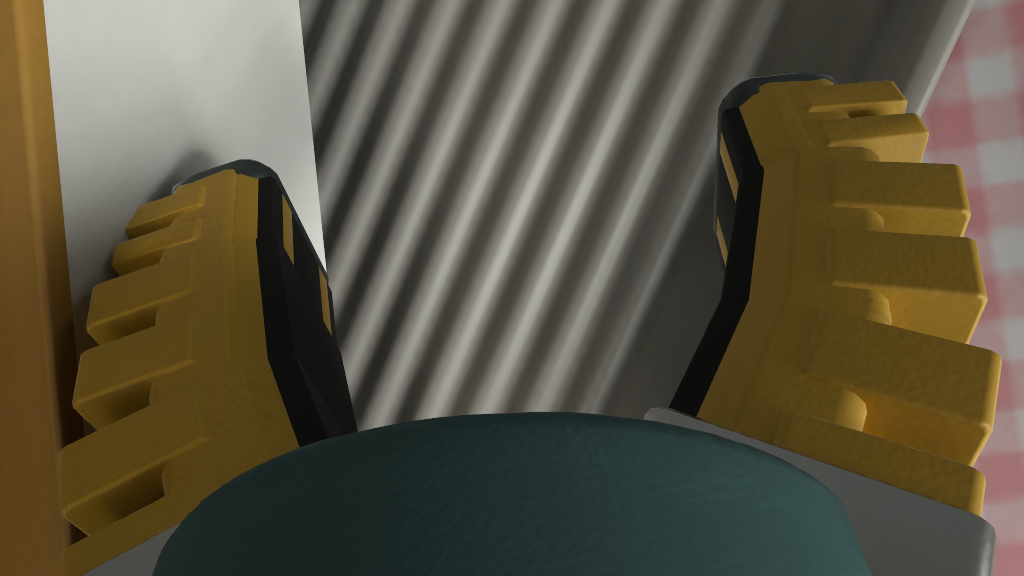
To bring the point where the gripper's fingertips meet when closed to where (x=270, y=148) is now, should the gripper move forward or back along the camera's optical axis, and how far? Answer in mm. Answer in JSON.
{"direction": "forward", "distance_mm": 40}

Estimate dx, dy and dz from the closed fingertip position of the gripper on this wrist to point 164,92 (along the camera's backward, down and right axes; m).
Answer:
(-0.002, -0.023, -0.061)

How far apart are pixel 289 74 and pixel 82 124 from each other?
8.0cm

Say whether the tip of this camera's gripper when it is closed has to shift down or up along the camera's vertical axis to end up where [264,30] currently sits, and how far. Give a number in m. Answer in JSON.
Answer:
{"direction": "up", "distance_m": 0.050}

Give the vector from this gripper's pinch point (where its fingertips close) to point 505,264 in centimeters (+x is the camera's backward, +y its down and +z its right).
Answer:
(-10.6, 0.4, -0.2)

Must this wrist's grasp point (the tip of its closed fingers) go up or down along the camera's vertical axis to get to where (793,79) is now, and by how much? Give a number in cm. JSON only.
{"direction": "up", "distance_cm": 2.0}

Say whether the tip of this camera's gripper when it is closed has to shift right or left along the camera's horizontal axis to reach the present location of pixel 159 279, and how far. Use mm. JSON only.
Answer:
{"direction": "left", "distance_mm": 48}

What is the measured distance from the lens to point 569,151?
22.0 centimetres

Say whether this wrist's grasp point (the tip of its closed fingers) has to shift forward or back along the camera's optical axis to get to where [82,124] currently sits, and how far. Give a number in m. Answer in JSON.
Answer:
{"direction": "back", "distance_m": 0.018}

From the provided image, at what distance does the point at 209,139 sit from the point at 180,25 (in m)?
0.021

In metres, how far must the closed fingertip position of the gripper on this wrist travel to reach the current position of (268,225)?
0.039

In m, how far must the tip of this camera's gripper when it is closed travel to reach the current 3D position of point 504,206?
0.104

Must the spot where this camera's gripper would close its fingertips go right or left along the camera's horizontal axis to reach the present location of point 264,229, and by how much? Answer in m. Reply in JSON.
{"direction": "left", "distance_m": 0.037}

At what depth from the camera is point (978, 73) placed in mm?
203

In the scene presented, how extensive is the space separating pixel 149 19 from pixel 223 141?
0.026 m

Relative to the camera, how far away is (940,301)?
7.0 centimetres

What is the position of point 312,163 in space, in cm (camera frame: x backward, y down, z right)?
(-18.2, -3.3, -5.3)

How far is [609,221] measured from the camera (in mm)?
216

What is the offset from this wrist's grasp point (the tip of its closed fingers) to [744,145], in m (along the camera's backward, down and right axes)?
(0.020, -0.009, 0.034)

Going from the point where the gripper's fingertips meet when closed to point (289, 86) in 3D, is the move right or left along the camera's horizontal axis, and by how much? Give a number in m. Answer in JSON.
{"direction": "left", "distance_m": 0.056}
